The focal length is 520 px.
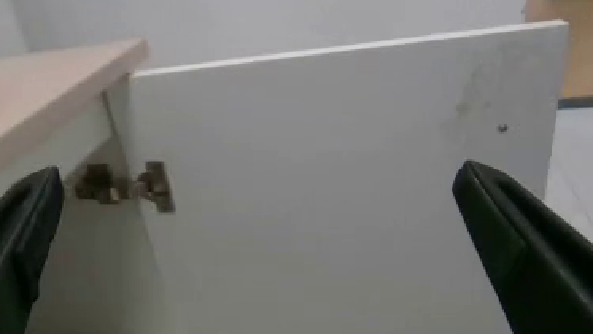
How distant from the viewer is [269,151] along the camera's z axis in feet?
1.77

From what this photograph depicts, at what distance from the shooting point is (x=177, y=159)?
54.5cm

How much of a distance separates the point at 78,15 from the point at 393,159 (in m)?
0.84

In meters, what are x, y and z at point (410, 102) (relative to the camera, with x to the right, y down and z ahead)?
(0.104, -0.059, 0.519)

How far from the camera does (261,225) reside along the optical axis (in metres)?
0.58

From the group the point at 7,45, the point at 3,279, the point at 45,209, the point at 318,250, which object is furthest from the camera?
the point at 7,45

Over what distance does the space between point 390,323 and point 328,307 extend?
76 millimetres

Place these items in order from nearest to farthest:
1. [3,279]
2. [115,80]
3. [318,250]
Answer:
[3,279], [115,80], [318,250]

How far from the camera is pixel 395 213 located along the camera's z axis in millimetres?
568

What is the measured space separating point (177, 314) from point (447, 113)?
1.262ft

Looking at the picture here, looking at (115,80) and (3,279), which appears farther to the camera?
(115,80)

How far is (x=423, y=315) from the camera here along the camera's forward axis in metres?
0.62

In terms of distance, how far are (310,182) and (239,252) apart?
0.12m

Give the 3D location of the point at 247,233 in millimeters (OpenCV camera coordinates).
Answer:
(-56, 74, 580)

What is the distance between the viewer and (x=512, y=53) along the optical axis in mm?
500

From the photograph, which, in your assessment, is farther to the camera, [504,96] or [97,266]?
[97,266]

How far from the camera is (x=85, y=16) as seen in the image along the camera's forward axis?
1086mm

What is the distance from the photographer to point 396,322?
62.7 cm

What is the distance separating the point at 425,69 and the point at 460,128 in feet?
0.23

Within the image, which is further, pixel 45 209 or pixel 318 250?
pixel 318 250

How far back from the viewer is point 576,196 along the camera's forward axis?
1.59m

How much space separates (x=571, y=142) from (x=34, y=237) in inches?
80.00

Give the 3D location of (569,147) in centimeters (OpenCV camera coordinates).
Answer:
(88.4, -5.8, 187.1)
